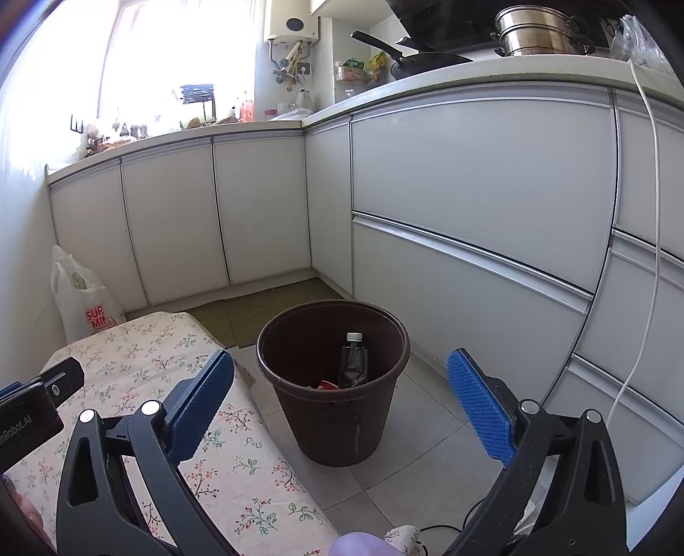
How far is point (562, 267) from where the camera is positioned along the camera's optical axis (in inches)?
12.25

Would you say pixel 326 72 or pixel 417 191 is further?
pixel 326 72

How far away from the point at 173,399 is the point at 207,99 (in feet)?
5.13

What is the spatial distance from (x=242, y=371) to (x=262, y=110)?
1545 millimetres

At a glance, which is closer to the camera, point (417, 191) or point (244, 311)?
point (417, 191)

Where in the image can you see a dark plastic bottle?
(354,364)

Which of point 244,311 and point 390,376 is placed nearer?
point 390,376

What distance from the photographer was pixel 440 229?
0.54 metres

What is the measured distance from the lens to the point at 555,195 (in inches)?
11.66

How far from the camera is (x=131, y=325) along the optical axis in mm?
507

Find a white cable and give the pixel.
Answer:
(657, 256)

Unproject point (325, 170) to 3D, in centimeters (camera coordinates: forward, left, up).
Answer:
(94.9, 6.2, 41.6)

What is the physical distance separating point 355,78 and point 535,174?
131.6 centimetres

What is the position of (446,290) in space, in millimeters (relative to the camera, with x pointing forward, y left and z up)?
(565, -236, -26)

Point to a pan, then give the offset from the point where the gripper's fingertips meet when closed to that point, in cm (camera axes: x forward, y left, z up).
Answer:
(410, 59), offset (46.8, -21.3, 72.7)

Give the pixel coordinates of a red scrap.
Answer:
[326,385]

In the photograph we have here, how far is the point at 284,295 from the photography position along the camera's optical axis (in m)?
1.21

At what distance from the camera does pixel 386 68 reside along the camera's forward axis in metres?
1.14

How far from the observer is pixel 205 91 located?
3.333 ft

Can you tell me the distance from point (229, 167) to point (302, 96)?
30.61 inches

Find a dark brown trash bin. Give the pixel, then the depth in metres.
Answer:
(337, 427), 0.374 metres

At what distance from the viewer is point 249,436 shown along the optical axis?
0.28 meters
